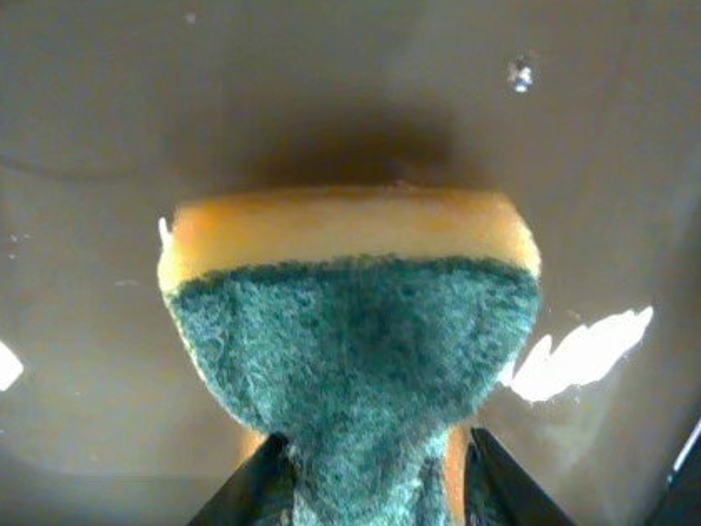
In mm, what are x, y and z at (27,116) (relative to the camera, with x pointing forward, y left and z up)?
(88, 51, 23)

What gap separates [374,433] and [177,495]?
0.221 ft

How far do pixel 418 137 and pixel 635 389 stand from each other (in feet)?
0.26

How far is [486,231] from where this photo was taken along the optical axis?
0.08 metres

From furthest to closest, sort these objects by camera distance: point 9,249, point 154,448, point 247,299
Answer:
point 154,448 > point 9,249 > point 247,299

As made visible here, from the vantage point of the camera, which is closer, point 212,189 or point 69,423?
point 212,189

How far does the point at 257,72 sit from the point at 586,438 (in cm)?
10.9

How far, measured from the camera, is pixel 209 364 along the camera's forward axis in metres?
0.08

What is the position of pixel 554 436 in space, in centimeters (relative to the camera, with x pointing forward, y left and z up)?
(12.5, -4.9, -4.1)

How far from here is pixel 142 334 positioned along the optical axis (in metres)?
0.11

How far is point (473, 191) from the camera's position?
0.09 meters

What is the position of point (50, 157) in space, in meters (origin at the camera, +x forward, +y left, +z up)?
(0.091, 0.049, 0.017)

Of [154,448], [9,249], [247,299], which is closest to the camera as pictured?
[247,299]

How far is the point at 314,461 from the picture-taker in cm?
8.7

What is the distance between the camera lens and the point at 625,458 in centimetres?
13.0

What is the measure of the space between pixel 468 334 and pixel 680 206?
0.180ft

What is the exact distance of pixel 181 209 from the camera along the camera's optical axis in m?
0.10

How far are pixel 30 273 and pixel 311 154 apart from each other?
0.181 feet

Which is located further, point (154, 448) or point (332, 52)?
point (154, 448)

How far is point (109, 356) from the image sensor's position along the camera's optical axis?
0.359 ft

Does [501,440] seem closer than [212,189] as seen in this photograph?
No

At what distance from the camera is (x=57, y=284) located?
0.334 feet

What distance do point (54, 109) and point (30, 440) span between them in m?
0.07
